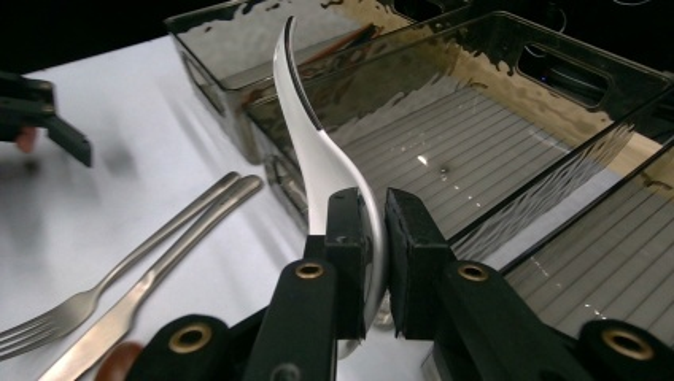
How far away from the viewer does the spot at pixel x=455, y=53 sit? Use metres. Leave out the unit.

0.320

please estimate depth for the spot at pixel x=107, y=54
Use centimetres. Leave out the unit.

44.6

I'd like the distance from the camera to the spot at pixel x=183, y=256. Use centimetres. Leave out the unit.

24.6

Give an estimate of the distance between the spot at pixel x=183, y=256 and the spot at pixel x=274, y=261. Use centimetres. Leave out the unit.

6.6

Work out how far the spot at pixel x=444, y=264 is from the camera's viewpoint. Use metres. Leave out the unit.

0.073

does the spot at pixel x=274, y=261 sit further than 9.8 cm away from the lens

Yes

